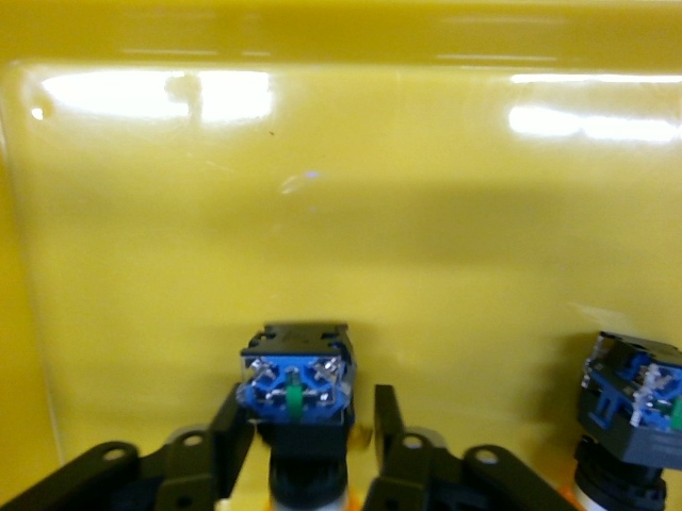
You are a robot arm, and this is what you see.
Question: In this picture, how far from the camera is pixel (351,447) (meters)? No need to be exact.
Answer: 0.18 m

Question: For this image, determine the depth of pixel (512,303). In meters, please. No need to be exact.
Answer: 0.16 m

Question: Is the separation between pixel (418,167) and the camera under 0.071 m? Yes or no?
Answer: no

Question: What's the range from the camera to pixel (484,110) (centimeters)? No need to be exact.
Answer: 15 cm

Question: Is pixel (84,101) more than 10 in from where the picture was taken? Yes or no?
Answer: no

